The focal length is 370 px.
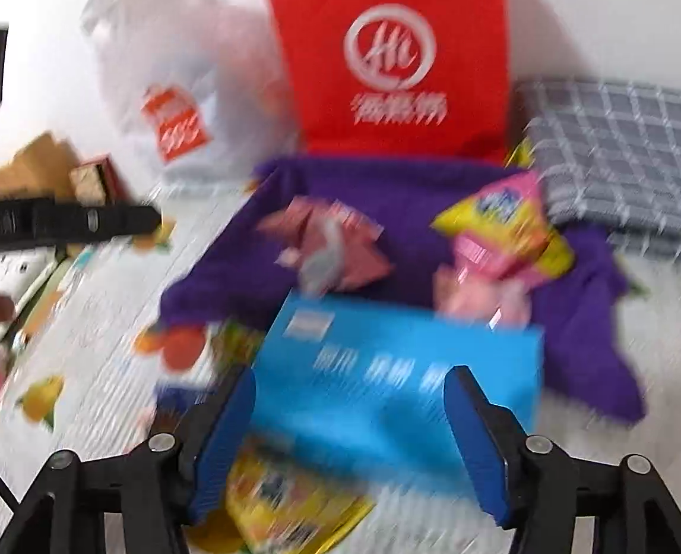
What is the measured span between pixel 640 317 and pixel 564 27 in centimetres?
34.8

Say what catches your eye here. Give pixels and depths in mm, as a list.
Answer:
- blue box (389, 377): 176 mm
- folded grey checked cloth (651, 157): 271 mm

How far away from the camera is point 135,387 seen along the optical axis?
0.881 ft

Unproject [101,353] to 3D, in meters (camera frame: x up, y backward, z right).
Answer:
(-0.075, -0.301, -0.238)

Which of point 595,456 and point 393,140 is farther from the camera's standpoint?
point 393,140

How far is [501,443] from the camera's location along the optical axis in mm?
73

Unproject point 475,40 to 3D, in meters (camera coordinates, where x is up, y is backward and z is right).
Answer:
(0.213, -0.262, 0.120)

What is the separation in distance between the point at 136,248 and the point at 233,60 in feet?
0.840

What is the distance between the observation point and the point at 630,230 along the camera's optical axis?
24.4 cm

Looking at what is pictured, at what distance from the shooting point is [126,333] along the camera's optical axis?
0.314m

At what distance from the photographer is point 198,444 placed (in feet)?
0.246

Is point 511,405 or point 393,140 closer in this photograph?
point 511,405

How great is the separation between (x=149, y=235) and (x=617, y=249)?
0.365 metres

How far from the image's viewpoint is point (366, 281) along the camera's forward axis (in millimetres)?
293

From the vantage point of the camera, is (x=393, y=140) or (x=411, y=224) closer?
(x=411, y=224)

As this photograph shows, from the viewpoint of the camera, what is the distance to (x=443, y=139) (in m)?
0.348

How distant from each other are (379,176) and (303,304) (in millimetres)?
212

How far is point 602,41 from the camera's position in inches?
11.49
